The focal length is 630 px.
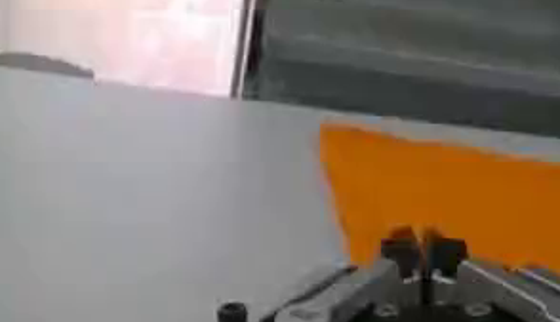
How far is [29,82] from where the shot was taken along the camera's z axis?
0.485 meters

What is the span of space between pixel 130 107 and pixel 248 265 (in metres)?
0.206

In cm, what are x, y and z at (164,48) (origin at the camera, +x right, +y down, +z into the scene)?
(-27.8, -28.0, 159.8)

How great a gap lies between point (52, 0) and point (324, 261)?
4.752 ft

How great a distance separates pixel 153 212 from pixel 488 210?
0.200 meters

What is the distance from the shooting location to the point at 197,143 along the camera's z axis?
1.396ft

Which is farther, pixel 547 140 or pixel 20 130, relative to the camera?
pixel 547 140

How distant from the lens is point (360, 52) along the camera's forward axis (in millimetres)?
1054

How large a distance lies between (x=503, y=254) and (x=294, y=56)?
0.748m

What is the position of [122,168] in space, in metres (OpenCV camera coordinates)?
(-0.086, 0.003, 0.376)

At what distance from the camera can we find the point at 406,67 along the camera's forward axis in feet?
3.500

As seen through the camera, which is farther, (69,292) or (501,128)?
(501,128)

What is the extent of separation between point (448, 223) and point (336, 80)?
42.44 inches

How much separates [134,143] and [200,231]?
0.110 metres

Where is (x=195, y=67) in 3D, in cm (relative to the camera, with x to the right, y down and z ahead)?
(-20.6, -23.7, 161.9)

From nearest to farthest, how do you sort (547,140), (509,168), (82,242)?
(82,242) → (509,168) → (547,140)

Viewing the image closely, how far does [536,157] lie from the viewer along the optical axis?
1.639ft

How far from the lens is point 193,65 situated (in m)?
1.617

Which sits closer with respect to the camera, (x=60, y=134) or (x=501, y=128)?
(x=60, y=134)

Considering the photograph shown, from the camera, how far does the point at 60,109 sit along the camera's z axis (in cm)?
44.3

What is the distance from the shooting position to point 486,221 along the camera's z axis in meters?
0.372

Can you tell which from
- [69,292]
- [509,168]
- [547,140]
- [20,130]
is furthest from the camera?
[547,140]

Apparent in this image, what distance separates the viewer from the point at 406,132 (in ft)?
1.675
